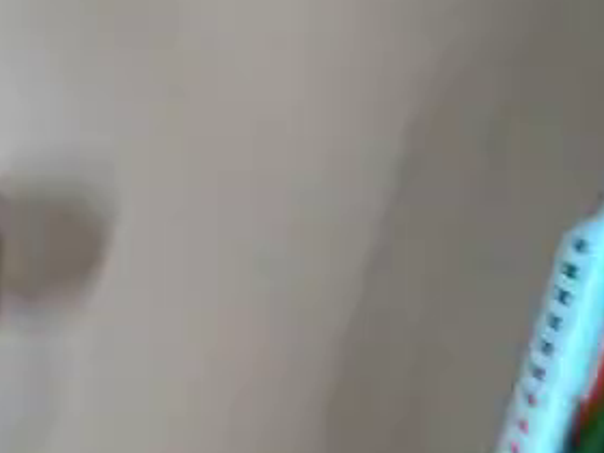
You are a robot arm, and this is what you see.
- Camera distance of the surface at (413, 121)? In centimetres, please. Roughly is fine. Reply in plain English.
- The depth of the surface at (413, 121) is 55 cm.
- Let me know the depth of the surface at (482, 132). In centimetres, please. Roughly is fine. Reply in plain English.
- The depth of the surface at (482, 132) is 55 cm.
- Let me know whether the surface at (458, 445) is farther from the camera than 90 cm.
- No
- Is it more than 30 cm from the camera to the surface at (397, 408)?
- Yes
